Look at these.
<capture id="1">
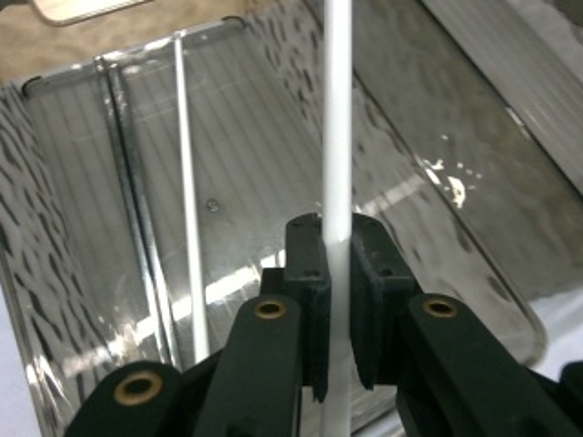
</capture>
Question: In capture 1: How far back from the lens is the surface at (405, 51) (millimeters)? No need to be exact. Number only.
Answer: 216

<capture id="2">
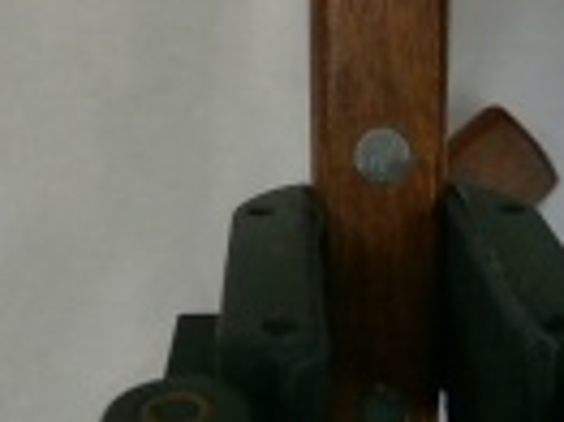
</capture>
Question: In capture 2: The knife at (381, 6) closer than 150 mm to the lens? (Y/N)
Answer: Y

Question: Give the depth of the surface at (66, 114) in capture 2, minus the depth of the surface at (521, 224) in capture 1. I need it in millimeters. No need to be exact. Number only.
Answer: -50

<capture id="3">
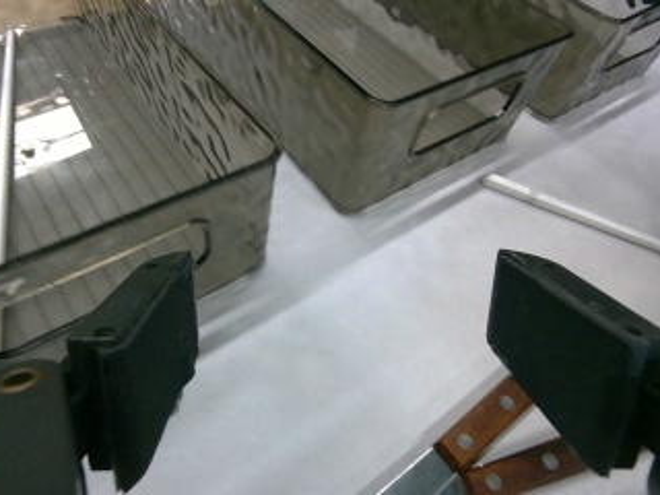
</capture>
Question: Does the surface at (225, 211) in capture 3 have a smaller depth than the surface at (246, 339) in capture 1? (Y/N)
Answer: N

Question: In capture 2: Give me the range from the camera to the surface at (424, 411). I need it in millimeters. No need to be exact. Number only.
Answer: 90

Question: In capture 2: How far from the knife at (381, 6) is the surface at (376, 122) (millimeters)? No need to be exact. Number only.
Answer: 11

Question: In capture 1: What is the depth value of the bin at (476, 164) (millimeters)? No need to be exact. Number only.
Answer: 200

